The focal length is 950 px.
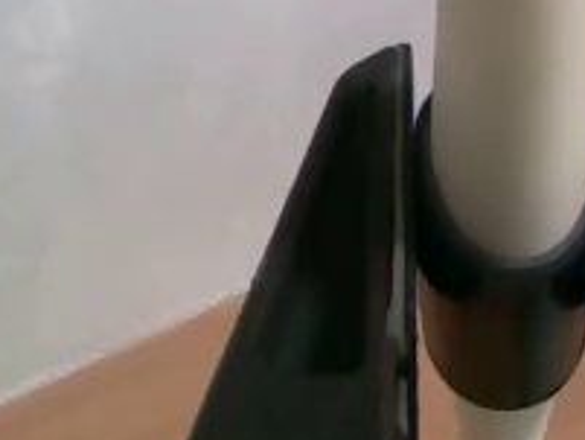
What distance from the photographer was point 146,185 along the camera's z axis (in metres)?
0.747

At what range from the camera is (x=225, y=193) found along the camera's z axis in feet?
2.614

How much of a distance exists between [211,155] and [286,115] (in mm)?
74

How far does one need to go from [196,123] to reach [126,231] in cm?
9.8

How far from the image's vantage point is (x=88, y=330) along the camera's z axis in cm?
77.7

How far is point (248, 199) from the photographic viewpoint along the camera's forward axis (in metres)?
0.814

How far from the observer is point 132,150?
72.7 centimetres

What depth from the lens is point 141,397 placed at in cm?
70.9

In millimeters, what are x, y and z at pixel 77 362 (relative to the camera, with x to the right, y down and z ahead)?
(-163, 107, 778)

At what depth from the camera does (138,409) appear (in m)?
0.701

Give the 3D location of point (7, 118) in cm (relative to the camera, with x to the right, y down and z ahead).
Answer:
(-18.8, -7.0, 66.2)

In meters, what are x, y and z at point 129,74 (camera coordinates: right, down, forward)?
(-0.115, -0.106, 0.697)

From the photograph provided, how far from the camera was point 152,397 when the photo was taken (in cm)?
70.8

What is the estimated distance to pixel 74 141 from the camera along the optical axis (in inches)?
27.44
